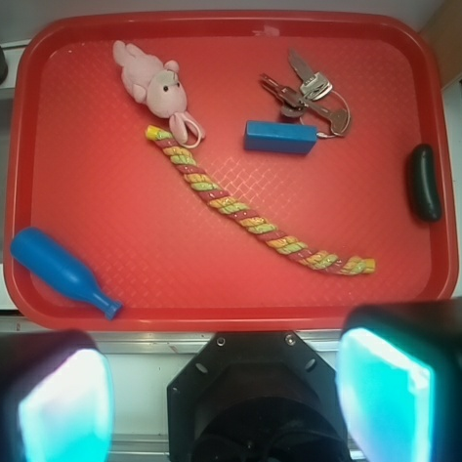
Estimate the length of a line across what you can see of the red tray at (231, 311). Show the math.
Physical span ≈ 41.6 cm
Edge pixels: (9, 171), (449, 171)
Span in pixels = 449 - 9 = 440 px
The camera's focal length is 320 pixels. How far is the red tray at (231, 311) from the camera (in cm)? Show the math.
Distance from the camera = focal length * physical span / span in pixels = 320 * 41.6 / 440 = 30.3 cm
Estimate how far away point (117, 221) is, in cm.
29.9
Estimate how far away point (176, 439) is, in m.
0.25
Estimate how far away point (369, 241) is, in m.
0.30
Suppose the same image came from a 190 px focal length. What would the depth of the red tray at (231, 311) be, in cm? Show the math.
Distance from the camera = focal length * physical span / span in pixels = 190 * 41.6 / 440 = 18.0 cm
